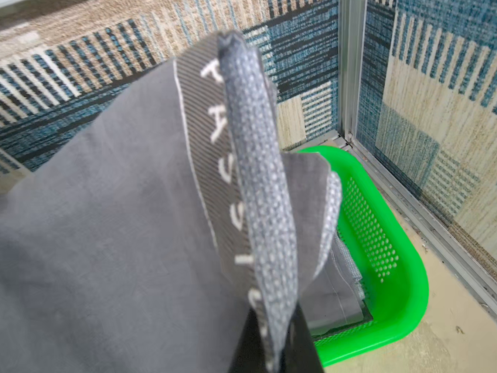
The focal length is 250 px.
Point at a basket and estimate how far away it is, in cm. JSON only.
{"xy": [381, 247], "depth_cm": 34.0}
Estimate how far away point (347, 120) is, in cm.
54.9
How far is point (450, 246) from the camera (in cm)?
42.7
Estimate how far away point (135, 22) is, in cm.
32.7
